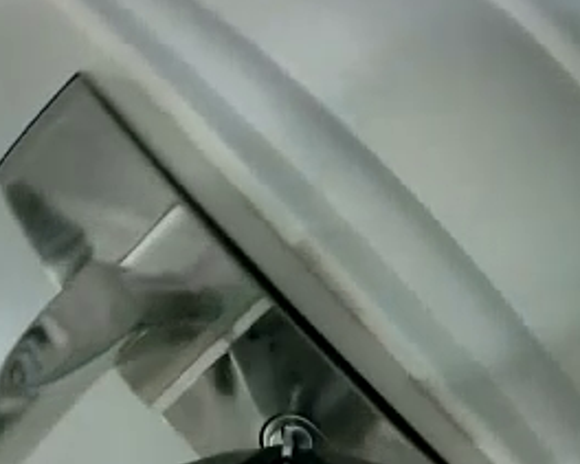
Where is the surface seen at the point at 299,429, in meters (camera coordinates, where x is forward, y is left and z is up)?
(0.106, -0.004, -0.071)

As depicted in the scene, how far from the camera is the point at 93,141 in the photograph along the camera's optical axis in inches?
5.43

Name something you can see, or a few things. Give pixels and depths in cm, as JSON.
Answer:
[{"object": "lock", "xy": [286, 438], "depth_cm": 10.5}]

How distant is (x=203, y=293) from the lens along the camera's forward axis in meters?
0.116

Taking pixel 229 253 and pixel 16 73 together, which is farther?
pixel 16 73

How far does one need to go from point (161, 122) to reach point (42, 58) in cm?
9.8

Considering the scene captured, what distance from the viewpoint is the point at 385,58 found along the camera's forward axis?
0.096 m

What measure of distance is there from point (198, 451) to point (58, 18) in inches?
9.46

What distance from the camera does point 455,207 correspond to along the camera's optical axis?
92mm

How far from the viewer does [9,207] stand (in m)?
0.142

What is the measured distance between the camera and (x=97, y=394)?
125 millimetres

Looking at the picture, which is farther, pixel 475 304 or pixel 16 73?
pixel 16 73

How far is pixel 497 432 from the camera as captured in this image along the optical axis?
0.289ft

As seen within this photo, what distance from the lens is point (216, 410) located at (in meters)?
0.111

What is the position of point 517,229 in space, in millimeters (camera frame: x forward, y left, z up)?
(87, -66, 3)

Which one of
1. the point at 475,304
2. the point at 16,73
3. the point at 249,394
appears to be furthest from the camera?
the point at 16,73

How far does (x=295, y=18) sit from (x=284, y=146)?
44 millimetres
